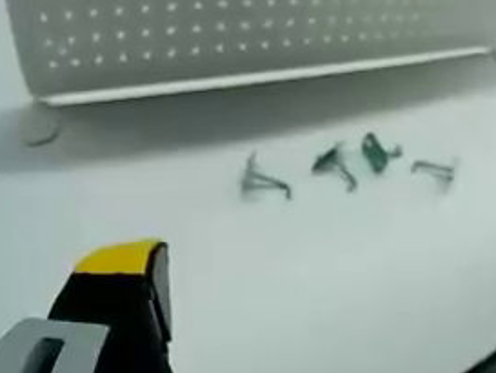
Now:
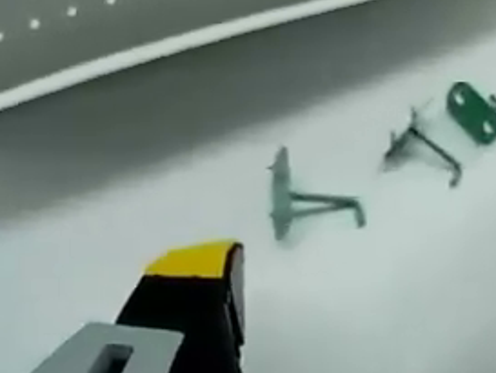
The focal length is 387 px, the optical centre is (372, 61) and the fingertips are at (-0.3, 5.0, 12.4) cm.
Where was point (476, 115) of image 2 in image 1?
[375, 154]
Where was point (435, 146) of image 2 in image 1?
[343, 167]
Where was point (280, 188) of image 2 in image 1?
[248, 170]
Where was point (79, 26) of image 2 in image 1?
[150, 65]
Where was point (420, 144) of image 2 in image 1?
[335, 164]
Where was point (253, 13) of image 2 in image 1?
[263, 70]
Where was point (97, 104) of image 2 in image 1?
[152, 111]
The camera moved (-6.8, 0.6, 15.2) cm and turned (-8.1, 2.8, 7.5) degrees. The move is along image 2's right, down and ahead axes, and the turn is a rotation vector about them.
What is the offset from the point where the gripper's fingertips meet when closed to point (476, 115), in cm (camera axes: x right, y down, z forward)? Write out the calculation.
Match in image 1: (375, 154)
Lens distortion: small
Without the rotation = (375, 154) rotated by (8.1, -2.8, -7.5) degrees = (365, 98)
Shift in x = 365 − 476 = -111 px
Pixels from centre = 365 − 372 = -7 px
Depth = (focal length × move right − pixels from centre × move ahead) / shift = (387 × (-6.8) − (-7) × 15.2) / (-111) = (-2631.6 − (-106.4)) / (-111) = -2525.2 / (-111) = 22.7 cm
Right of the camera ≈ 6.4 cm
Down from the camera ≈ 3.3 cm
Offset = (right, down, depth) − fingertips = (6.4, 3.3, 22.7) − (-0.3, 5.0, 12.4) = (6.7, -1.7, 10.3) cm
Is that point where the fingertips would close? no
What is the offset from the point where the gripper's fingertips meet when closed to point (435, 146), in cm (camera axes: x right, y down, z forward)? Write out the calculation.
Match in image 1: (343, 167)
Lens distortion: small
Without the rotation = (343, 167) rotated by (8.1, -2.8, -7.5) degrees = (335, 114)
Shift in x = 335 − 435 = -100 px
Pixels from centre = 335 − 372 = -37 px
Depth = (focal length × move right − pixels from centre × move ahead) / shift = (387 × (-6.8) − (-37) × 15.2) / (-100) = (-2631.6 − (-562.4)) / (-100) = -2069.2 / (-100) = 20.7 cm
Right of the camera ≈ 3.5 cm
Down from the camera ≈ 4.7 cm
Offset = (right, down, depth) − fingertips = (3.5, 4.7, 20.7) − (-0.3, 5.0, 12.4) = (3.8, -0.3, 8.3) cm
Is that point where the fingertips would close? no
